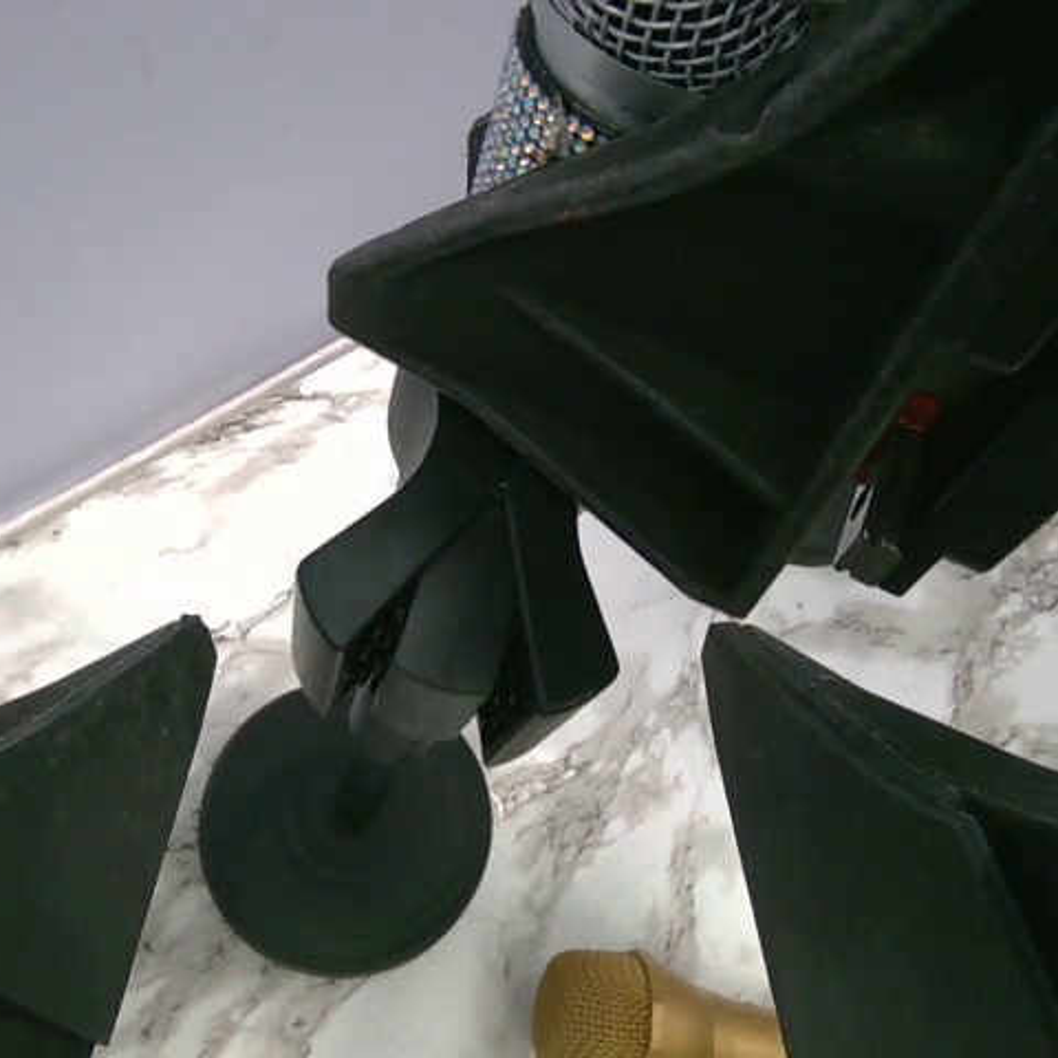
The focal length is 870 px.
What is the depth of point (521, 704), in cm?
13.9
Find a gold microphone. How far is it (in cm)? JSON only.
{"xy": [609, 1003], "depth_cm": 28.5}
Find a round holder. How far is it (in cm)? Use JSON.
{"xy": [329, 898], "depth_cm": 30.8}
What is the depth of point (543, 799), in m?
0.359
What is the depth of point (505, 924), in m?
0.331
